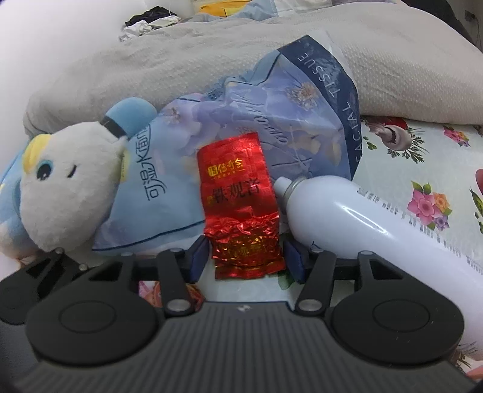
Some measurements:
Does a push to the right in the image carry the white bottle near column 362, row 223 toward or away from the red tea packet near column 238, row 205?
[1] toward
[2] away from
[2]
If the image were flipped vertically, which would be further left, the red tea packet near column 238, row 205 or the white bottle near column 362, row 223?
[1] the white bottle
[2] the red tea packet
[2]
